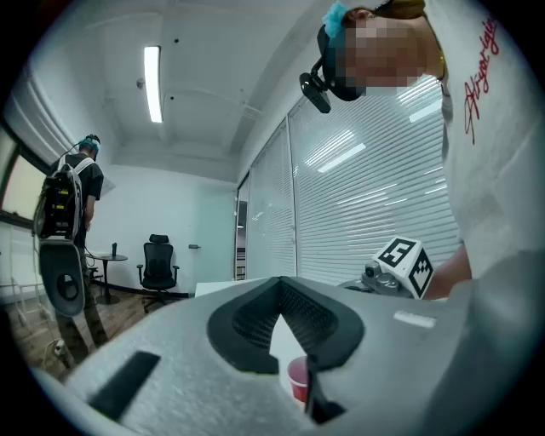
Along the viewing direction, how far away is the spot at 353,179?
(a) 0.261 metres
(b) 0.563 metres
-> b
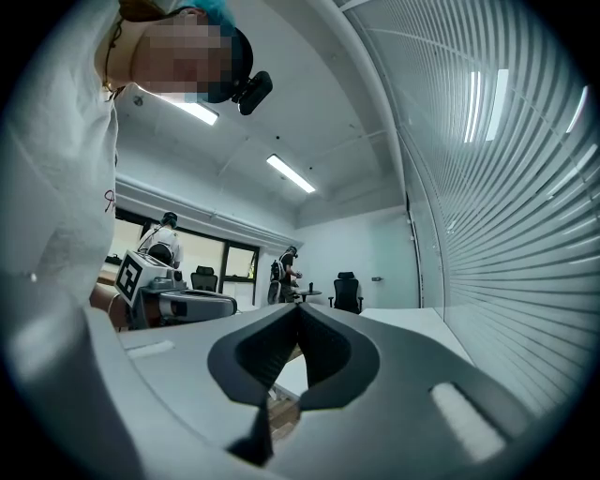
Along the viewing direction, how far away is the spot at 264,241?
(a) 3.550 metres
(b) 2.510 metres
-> a
